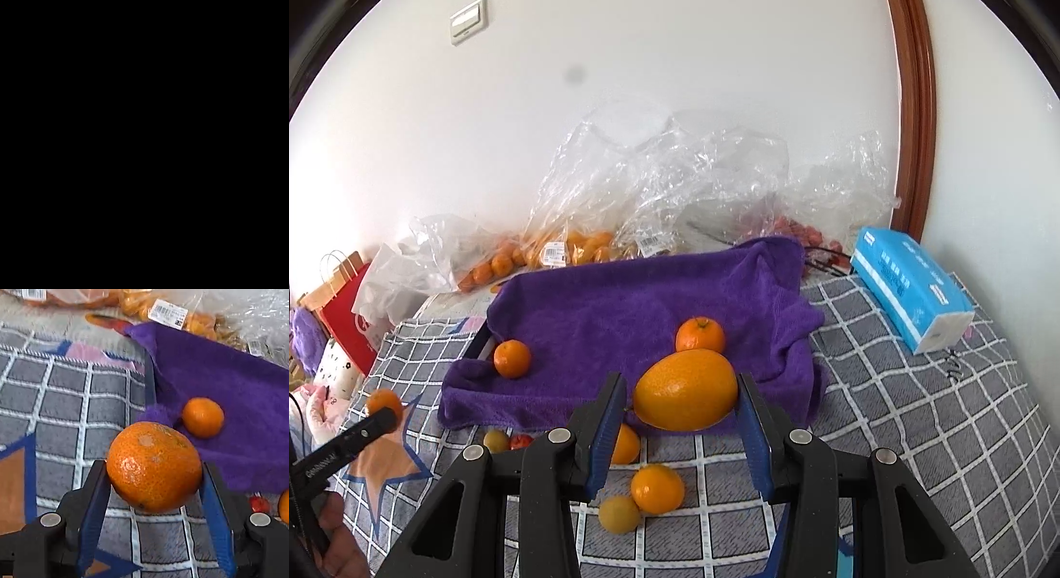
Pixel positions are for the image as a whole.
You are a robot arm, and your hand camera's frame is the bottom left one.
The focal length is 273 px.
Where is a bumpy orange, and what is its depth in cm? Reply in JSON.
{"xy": [154, 466], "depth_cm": 9.9}
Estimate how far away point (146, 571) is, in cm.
15.1
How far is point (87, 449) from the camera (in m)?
0.206
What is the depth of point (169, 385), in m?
0.275
